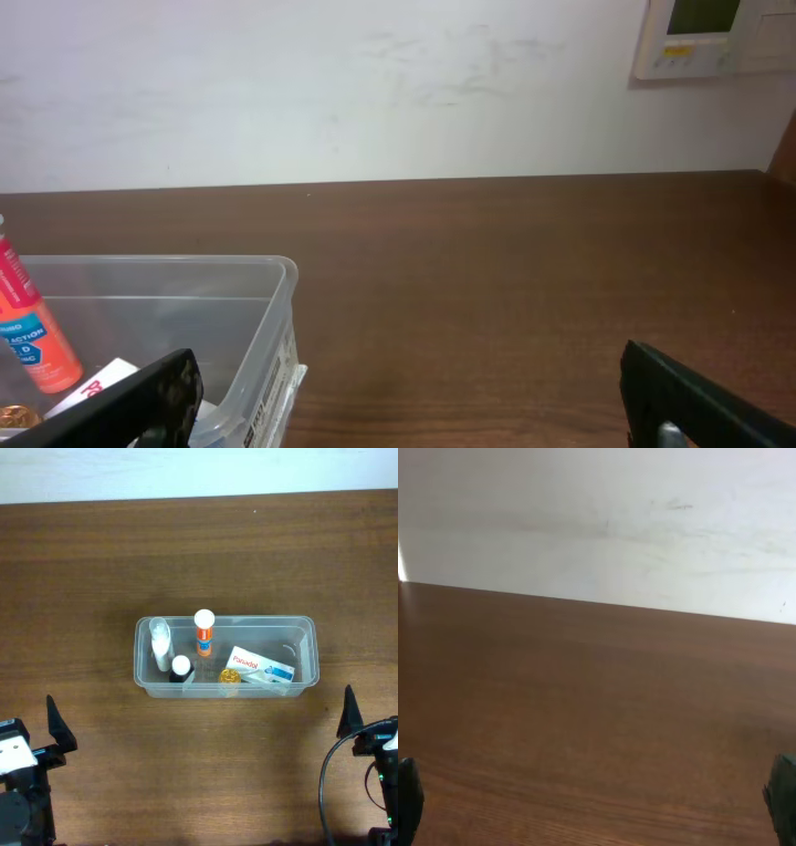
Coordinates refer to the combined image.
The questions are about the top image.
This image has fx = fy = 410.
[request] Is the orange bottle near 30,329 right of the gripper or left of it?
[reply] Left
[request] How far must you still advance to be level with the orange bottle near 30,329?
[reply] 14.6 cm
